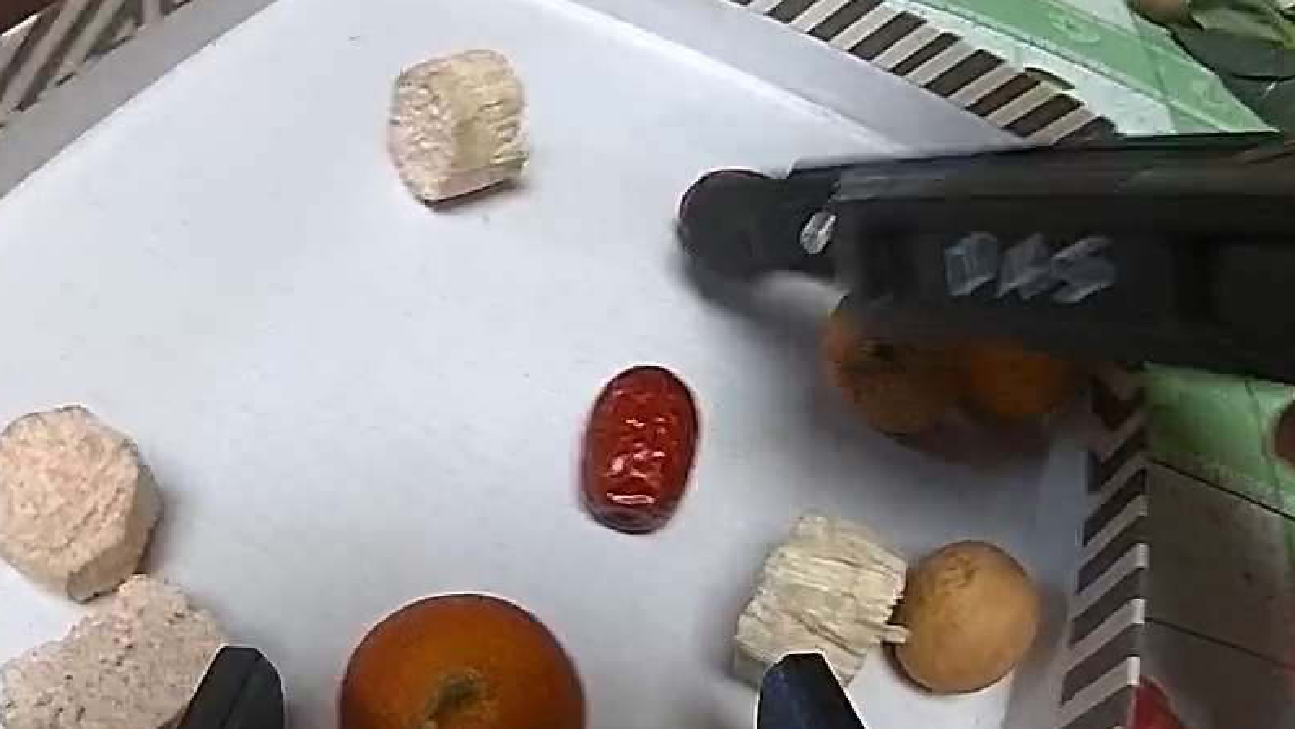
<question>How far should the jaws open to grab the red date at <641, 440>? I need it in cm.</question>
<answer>Roughly 1.8 centimeters.</answer>
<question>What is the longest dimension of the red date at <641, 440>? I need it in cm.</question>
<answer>Roughly 2.9 centimeters.</answer>
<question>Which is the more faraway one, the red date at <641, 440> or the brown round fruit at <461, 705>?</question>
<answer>The red date.</answer>
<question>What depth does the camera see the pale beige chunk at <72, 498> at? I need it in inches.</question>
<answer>Roughly 5.1 inches.</answer>
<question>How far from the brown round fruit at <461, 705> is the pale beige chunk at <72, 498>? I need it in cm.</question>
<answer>Roughly 6.1 centimeters.</answer>
